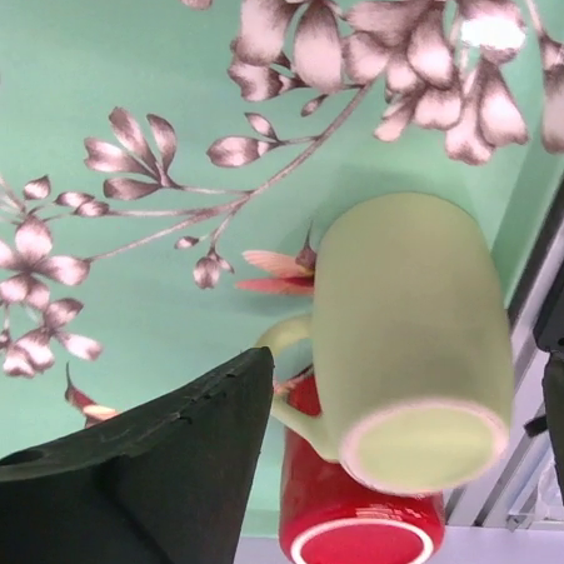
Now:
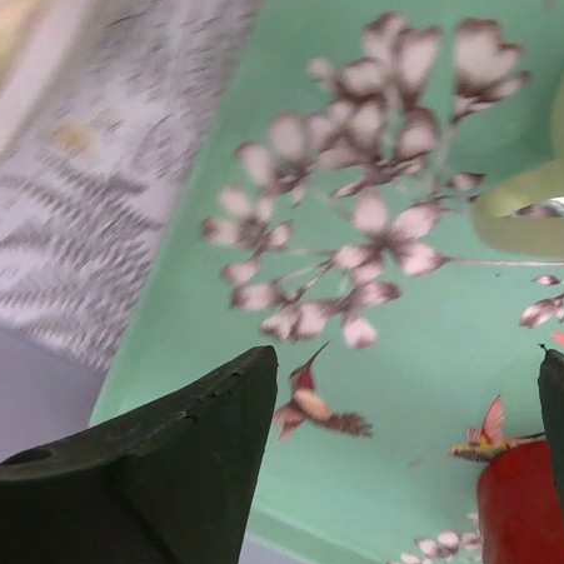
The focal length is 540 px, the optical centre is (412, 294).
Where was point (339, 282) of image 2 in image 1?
[26, 313]
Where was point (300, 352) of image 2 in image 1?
[55, 377]
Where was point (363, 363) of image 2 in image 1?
[109, 367]
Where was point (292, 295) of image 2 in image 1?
[2, 338]
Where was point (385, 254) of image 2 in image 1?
[37, 276]
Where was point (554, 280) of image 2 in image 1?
[193, 240]
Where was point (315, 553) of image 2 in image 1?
hidden
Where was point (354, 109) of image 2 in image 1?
out of view
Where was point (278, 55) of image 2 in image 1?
out of view
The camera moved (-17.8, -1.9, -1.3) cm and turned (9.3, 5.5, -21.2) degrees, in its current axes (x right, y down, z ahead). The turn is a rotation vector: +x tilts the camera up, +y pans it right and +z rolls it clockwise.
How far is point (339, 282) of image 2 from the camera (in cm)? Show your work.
In image 1: (26, 313)
Lens distortion: too large to triangulate
Estimated depth ≈ 25.8 cm
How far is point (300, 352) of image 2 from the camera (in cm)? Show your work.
In image 1: (55, 377)
Lens distortion: small
With the camera's turn undone = (55, 377) rotated by (-9.3, -5.5, 21.2) degrees = (-55, 317)
Parallax in x = -55 - 300 = -355 px
Pixels from centre = -55 - 412 = -467 px
Depth = (focal length · move right - pixels from centre · move ahead) / parallax = (540 · (-17.8) - (-467) · (-1.3)) / (-355) = (-9612 - 607.1) / (-355) = -10219.1 / (-355) = 28.8 cm
